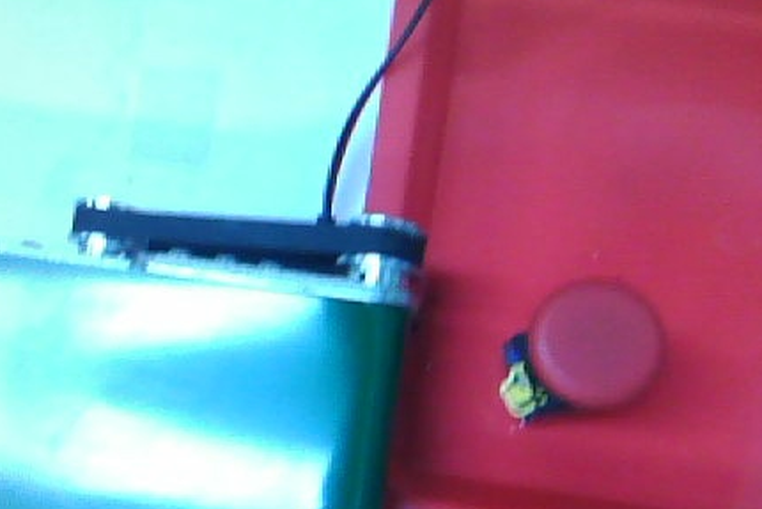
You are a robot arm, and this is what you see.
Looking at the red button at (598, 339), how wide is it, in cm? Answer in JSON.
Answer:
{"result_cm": 3.6}
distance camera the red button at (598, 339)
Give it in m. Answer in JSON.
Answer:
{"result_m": 0.246}
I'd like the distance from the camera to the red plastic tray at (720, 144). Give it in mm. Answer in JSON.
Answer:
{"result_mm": 333}
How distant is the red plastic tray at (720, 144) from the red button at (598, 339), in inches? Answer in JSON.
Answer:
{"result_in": 5.4}
